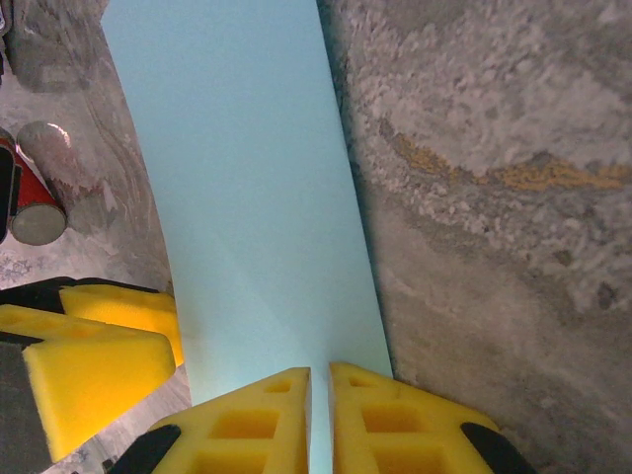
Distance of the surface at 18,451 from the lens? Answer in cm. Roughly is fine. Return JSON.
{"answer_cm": 11}
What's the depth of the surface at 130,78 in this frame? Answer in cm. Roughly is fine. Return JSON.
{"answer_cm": 14}
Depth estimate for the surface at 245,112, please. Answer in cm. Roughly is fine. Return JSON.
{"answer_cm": 10}
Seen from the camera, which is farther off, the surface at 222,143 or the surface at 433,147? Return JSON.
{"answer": "surface at 222,143"}
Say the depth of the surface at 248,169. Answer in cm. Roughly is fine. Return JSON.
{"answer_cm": 10}
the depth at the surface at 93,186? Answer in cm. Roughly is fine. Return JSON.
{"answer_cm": 23}
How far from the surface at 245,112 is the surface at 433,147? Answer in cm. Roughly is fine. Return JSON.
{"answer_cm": 5}
